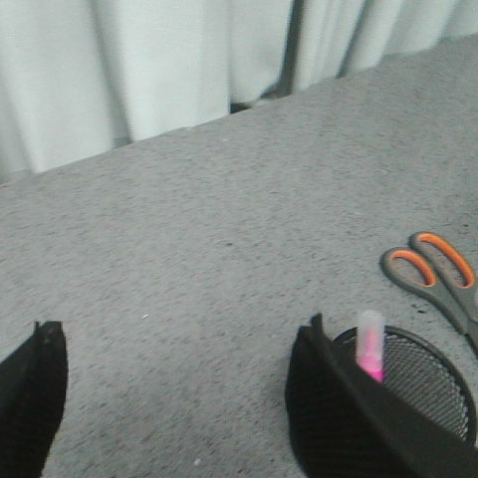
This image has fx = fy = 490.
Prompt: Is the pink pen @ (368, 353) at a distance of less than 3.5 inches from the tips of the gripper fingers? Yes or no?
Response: No.

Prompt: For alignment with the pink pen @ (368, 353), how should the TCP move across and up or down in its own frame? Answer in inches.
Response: right 4.5 / down 4.3

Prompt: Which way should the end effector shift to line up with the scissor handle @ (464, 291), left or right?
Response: right

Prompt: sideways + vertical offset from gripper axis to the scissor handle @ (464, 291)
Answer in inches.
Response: right 10.0 / down 5.6

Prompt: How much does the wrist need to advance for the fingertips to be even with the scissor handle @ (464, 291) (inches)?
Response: 11.4

